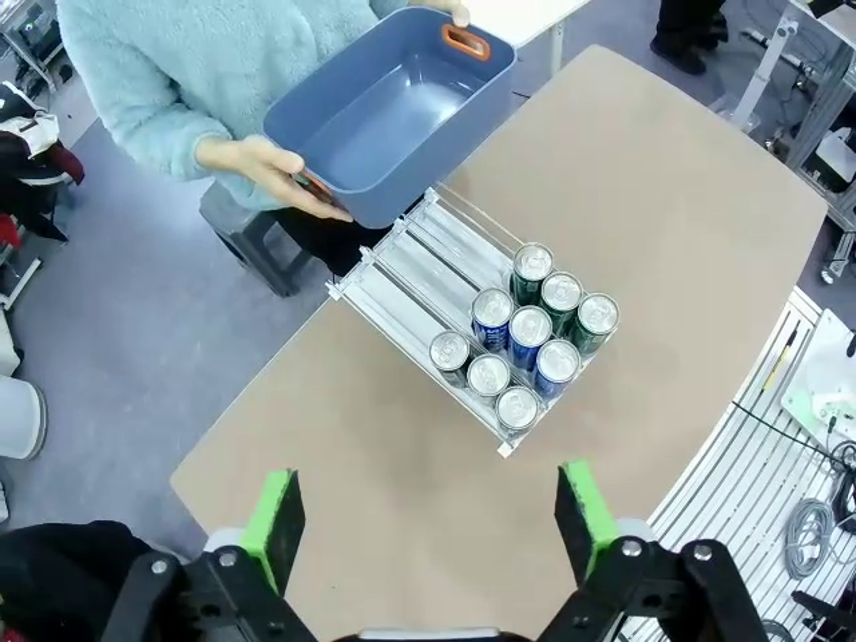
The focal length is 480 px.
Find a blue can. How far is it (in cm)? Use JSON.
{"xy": [530, 328], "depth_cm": 56.6}
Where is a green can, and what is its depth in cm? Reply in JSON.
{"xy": [595, 321], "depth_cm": 55.7}
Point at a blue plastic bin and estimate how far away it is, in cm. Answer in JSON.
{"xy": [393, 113], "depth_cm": 60.6}
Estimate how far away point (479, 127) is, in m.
0.541
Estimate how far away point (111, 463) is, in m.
1.637
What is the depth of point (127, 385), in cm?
173.2
